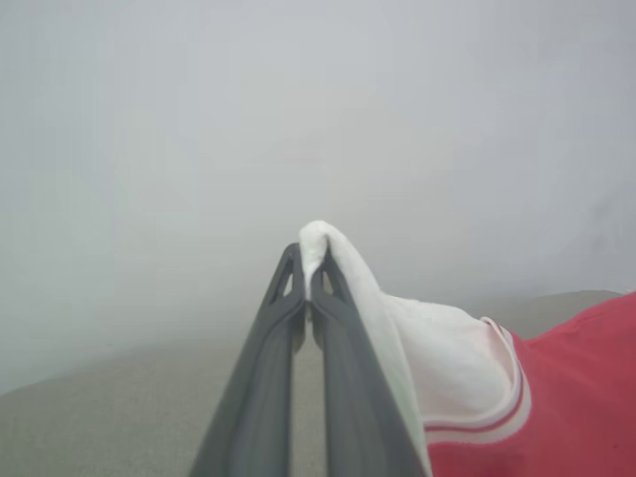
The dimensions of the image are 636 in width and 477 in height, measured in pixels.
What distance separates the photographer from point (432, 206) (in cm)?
63.4

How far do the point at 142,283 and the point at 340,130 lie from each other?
1.476ft

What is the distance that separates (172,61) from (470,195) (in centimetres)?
57.1

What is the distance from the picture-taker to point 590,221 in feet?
2.38

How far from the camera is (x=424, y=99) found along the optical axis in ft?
1.80

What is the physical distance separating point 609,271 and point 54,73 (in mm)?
1218

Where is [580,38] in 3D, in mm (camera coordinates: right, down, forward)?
(475, -364, 549)

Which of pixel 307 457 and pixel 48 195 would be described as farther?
pixel 48 195

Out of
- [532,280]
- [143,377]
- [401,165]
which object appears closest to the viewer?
[143,377]

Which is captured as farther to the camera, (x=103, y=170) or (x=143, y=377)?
(x=103, y=170)

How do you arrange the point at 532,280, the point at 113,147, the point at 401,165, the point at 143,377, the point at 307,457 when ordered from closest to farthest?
the point at 307,457 → the point at 143,377 → the point at 113,147 → the point at 401,165 → the point at 532,280

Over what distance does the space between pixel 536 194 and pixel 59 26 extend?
87.3cm

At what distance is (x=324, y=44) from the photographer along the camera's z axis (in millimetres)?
490

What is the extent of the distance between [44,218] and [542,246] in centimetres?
98.2

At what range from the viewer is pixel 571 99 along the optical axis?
594 mm

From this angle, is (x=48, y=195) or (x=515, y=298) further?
(x=515, y=298)

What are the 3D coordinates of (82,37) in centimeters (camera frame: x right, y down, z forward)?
(-32.8, -28.0, 43.4)

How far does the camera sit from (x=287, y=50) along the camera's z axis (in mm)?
484

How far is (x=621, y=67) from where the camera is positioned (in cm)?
58.5

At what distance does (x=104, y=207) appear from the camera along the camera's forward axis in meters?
0.53

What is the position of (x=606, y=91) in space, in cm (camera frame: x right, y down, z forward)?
(56.8, -28.9, 59.9)

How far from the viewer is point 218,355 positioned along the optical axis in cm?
46.6

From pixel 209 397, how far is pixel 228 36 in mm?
491
